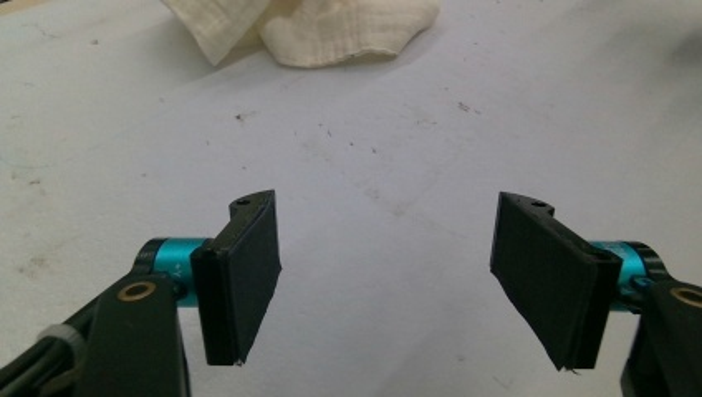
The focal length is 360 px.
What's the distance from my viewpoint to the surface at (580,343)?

around 7.1 centimeters

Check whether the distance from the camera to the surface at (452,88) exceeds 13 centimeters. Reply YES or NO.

YES

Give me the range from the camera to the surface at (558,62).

around 27.5 centimeters

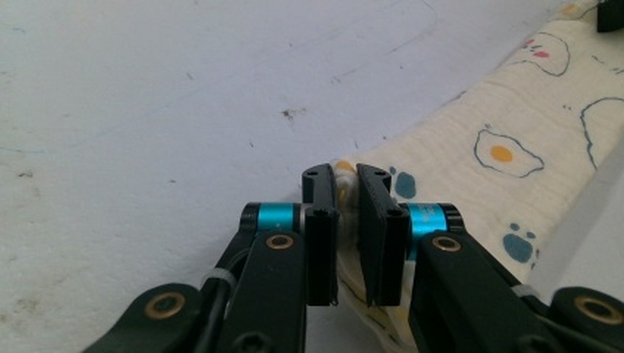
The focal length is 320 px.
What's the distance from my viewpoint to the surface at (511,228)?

around 14.3 centimeters

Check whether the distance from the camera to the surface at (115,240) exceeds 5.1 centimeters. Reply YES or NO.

YES

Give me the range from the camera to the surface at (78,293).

around 10.8 centimeters

